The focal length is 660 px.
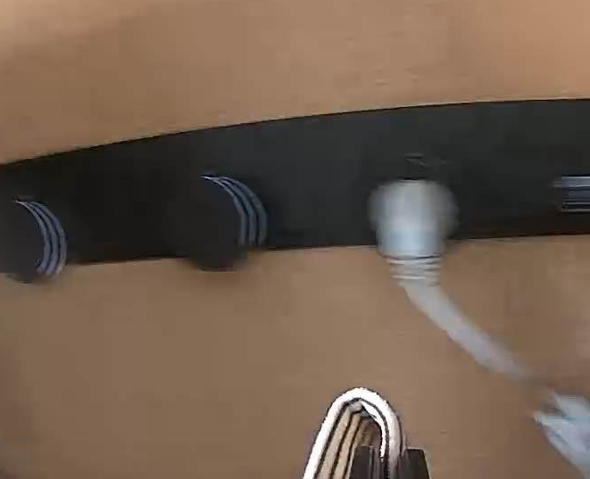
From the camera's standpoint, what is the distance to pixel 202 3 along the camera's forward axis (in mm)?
396

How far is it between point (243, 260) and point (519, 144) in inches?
6.82

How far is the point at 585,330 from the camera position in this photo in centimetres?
37.9

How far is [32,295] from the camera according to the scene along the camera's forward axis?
475 mm

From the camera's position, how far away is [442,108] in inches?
14.19

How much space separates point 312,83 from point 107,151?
13.9 centimetres

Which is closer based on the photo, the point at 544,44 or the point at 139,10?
the point at 544,44

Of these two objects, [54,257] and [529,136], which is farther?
[54,257]

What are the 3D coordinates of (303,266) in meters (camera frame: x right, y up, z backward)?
(0.005, -0.016, -0.412)

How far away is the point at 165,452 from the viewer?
47.8 cm

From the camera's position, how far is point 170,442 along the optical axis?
1.556ft

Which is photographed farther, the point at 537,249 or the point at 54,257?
the point at 54,257

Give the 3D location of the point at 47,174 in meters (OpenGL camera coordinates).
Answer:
(-0.170, 0.047, -0.434)

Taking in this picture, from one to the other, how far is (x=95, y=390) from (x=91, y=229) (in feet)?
0.42

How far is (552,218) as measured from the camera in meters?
0.35

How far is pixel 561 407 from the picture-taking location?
1.285 feet

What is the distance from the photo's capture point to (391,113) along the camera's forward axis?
368 millimetres

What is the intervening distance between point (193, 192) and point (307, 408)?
0.533ft

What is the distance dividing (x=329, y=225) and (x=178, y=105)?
124 mm

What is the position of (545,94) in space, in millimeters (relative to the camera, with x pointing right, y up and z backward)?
(139, 84, -352)

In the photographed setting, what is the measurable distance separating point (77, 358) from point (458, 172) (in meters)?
0.31
